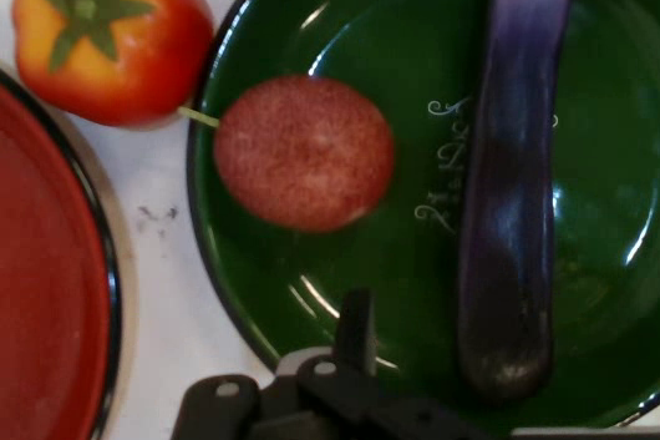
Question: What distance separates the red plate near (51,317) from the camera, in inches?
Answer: 12.8 inches

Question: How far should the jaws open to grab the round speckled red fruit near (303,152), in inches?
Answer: 2.6 inches

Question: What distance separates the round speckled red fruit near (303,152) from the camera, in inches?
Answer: 10.4 inches

